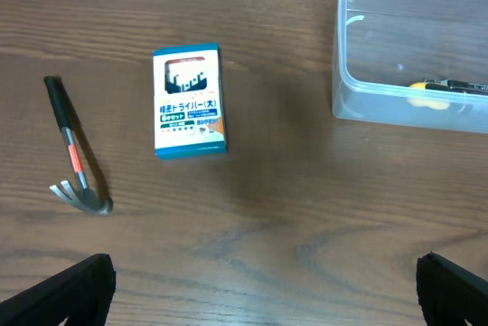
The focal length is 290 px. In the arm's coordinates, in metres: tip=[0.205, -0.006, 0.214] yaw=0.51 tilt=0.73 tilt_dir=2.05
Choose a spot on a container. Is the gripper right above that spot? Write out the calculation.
Container: pixel (474, 41)
Going straight down, the gripper lands at: (267, 253)
Gap right in the image ~ 0.271 m
Gap up in the image ~ 0.269 m
Image right, in the arm's axes = (cos(yaw), sin(yaw)) = (cos(0.51), sin(0.51)) = (0.873, 0.488)
Image up, in the arm's axes = (-sin(yaw), cos(yaw)) = (-0.488, 0.873)
Move = gap right * image right + gap up * image up = 0.271 * (0.873, 0.488) + 0.269 * (-0.488, 0.873) = (0.105, 0.367) m
Goal = tip + move = (0.205, -0.006) + (0.105, 0.367) = (0.310, 0.361) m
Length of the move = sqrt(0.105**2 + 0.367**2) = 0.382 m
Lined up (within 0.02 m)? 0.382 >= 0.02, so no
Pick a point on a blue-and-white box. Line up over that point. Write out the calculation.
Blue-and-white box: pixel (189, 119)
Going straight down, the gripper lands at: (267, 253)
Gap right in the image ~ -0.089 m
Gap up in the image ~ 0.142 m
Image right, in the arm's axes = (cos(yaw), sin(yaw)) = (cos(0.51), sin(0.51)) = (0.873, 0.488)
Image up, in the arm's axes = (-sin(yaw), cos(yaw)) = (-0.488, 0.873)
Move = gap right * image right + gap up * image up = -0.089 * (0.873, 0.488) + 0.142 * (-0.488, 0.873) = (-0.147, 0.081) m
Goal = tip + move = (0.205, -0.006) + (-0.147, 0.081) = (0.058, 0.075) m
Length of the move = sqrt((-0.147)**2 + 0.081**2) = 0.168 m
Lined up before moving (within 0.02 m)? 0.168 >= 0.02, so no
